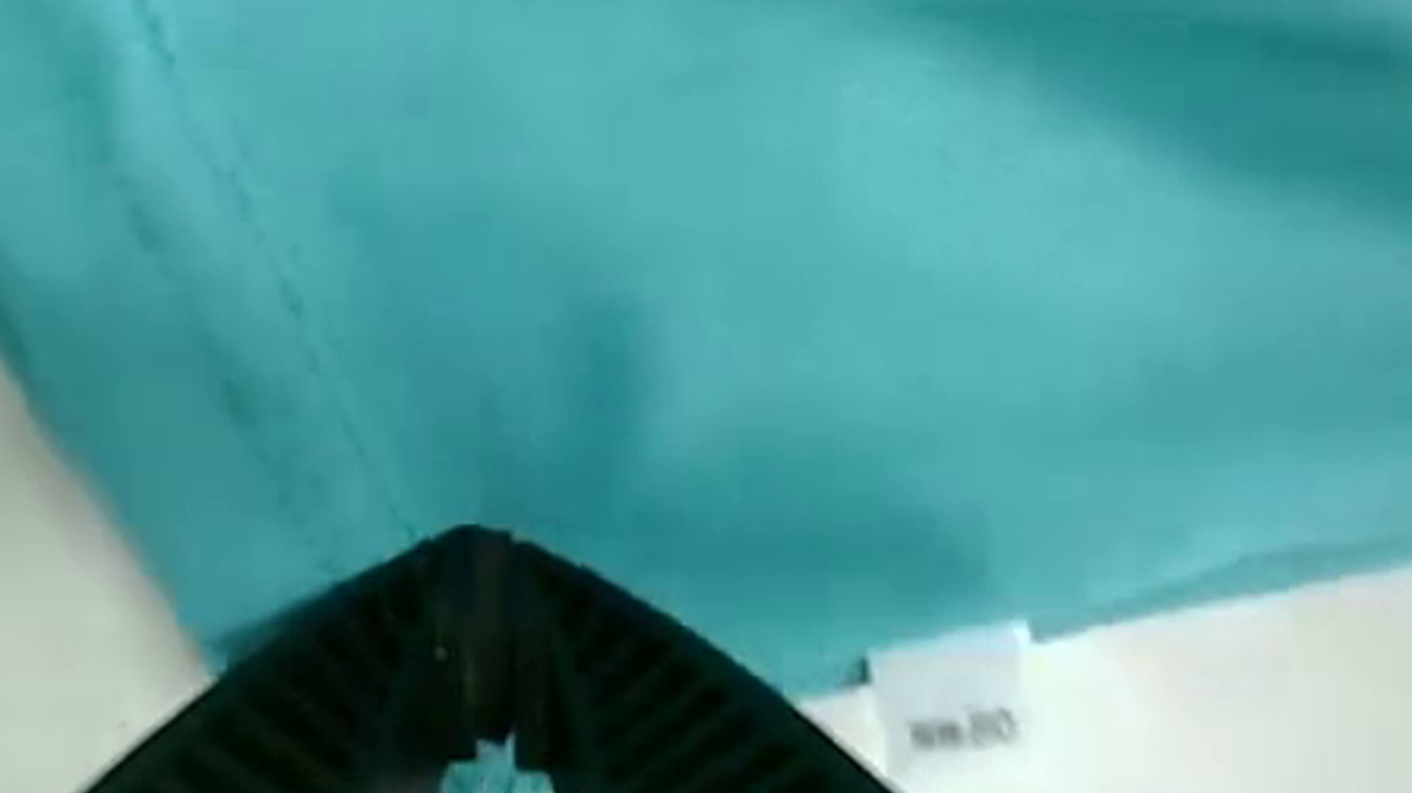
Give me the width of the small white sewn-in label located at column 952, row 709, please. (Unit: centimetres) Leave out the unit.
1.4
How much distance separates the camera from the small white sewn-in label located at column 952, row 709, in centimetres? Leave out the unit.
13.3
